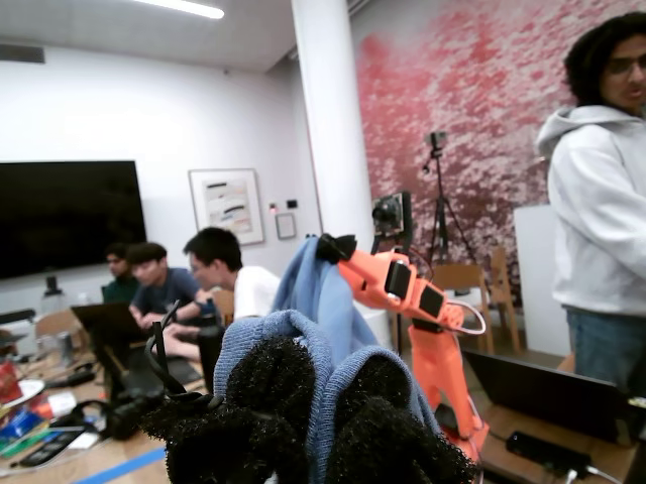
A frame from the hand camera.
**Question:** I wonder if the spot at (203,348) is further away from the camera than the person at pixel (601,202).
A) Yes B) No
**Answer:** A)

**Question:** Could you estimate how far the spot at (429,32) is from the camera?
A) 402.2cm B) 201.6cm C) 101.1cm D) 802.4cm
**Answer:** B)

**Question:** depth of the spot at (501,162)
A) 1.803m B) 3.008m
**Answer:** A)

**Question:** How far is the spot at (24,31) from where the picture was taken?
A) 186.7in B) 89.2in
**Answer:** B)

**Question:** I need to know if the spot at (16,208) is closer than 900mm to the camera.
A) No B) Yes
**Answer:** A)

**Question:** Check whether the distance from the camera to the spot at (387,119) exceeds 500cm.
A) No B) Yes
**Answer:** A)

